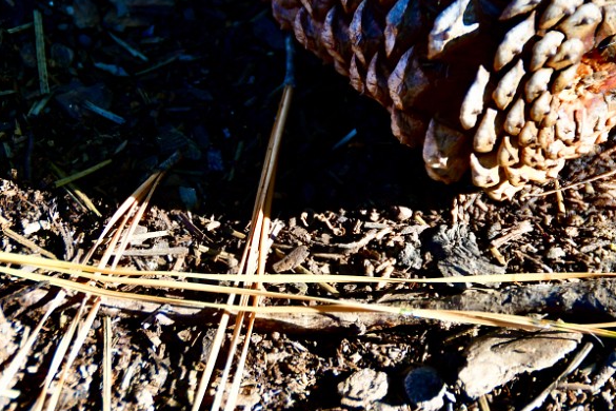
Operator: Estimate depth: the rock @ (511, 357). I need it in centimeters.
Robot: About 24.0 centimetres
Operator: Along whichever side is longest, how long is the rock @ (511, 357) (centimeters)?
Robot: About 2.5 centimetres
